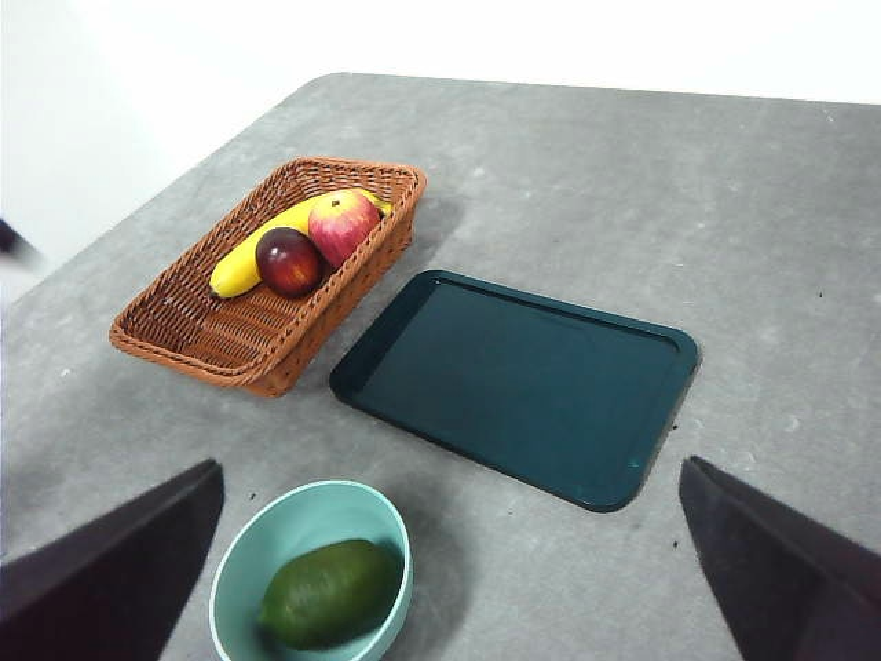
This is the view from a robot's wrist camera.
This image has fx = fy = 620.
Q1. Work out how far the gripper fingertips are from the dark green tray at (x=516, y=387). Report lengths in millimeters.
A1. The fingertips are 368 millimeters from the dark green tray at (x=516, y=387).

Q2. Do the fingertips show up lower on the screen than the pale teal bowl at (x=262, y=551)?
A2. No.

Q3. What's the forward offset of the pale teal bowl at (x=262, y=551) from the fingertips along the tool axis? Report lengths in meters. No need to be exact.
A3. Approximately 0.21 meters.

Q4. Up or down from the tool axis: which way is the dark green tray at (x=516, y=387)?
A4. In the tool frame, the vertical direction toward the dark green tray at (x=516, y=387) is down.

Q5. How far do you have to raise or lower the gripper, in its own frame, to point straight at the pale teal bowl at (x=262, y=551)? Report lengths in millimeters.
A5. In the gripper's own frame, the vertical correction needed to align with the pale teal bowl at (x=262, y=551) is 200 millimeters down.

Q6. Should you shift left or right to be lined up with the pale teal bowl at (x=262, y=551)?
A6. Looks like left.

